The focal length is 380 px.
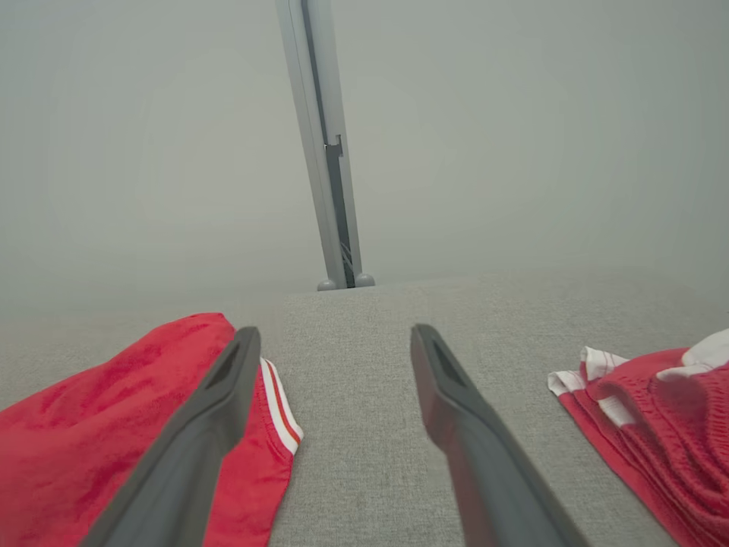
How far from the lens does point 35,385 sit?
1.053 ft

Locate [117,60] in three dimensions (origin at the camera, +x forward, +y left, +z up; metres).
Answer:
(0.548, 0.387, 0.335)

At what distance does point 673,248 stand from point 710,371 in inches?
25.06

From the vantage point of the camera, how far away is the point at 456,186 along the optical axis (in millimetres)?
666

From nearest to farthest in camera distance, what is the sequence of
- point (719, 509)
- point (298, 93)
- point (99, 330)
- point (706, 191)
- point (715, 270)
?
1. point (719, 509)
2. point (99, 330)
3. point (298, 93)
4. point (706, 191)
5. point (715, 270)

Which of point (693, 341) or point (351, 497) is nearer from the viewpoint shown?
point (351, 497)

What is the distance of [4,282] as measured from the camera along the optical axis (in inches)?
27.74

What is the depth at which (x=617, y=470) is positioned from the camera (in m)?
0.206

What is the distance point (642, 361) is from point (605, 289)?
163mm

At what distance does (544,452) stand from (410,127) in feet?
1.720

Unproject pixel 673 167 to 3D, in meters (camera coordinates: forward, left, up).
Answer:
(0.651, -0.508, 0.175)

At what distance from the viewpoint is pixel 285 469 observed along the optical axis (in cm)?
21.8

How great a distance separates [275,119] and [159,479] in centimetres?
62.7

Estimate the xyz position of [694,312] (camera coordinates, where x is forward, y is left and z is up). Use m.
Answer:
(0.344, -0.286, -0.034)

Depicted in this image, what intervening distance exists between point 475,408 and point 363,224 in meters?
0.630

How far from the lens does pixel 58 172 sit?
2.021 ft

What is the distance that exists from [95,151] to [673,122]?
951 mm

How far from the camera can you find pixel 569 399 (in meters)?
0.252

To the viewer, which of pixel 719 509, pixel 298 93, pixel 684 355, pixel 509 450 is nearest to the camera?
pixel 509 450

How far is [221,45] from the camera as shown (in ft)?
1.813

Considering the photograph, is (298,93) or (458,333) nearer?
(458,333)

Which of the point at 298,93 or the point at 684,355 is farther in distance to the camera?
the point at 298,93

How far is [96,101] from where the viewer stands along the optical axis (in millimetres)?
571
